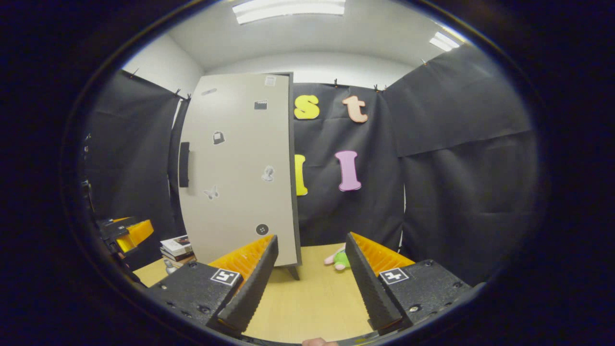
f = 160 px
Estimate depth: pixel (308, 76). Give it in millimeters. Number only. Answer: 1125
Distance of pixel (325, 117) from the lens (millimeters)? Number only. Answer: 1086
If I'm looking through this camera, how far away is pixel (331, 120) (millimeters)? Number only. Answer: 1068
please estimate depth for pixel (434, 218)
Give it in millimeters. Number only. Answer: 703
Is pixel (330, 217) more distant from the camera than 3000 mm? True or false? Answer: false
